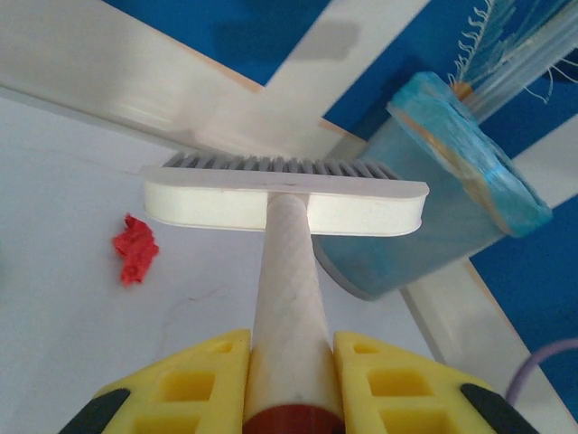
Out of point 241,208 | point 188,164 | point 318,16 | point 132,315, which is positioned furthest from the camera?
point 318,16

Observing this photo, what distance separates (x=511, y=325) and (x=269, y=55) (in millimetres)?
581

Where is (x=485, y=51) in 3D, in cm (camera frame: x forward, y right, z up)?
(59.5, 33.1, 27.8)

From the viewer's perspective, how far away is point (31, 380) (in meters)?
0.245

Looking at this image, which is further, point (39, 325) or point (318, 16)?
point (318, 16)

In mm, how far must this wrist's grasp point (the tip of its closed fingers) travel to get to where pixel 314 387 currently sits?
19

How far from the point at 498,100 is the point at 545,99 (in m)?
0.073

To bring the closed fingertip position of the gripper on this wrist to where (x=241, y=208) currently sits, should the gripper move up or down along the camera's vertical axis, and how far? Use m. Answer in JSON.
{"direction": "up", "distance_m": 0.039}

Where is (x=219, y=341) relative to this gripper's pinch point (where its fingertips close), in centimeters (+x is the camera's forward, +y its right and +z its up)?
(-0.8, -1.8, 0.5)

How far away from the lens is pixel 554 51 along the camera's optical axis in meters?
0.603

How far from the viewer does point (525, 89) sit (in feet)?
2.093

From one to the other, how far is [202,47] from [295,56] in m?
0.127

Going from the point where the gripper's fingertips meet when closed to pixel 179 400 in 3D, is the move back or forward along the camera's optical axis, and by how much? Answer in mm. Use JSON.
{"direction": "back", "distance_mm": 19}

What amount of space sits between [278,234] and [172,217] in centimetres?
7.3

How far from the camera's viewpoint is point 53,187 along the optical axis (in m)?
0.343

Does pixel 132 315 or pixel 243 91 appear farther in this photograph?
pixel 243 91

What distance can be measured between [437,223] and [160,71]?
400 millimetres

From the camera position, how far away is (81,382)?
26.3 cm

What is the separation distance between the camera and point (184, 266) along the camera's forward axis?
39.0 cm

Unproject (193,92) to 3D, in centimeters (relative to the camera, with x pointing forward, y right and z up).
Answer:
(48.2, -13.1, 16.9)

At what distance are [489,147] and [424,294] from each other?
390mm

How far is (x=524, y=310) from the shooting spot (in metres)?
0.587

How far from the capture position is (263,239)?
19.91 inches

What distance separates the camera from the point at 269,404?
71 millimetres

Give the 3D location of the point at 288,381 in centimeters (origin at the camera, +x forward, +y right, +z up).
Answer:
(7.6, 0.0, -3.5)

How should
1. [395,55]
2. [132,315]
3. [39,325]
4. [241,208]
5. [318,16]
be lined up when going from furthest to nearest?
[395,55]
[318,16]
[132,315]
[39,325]
[241,208]
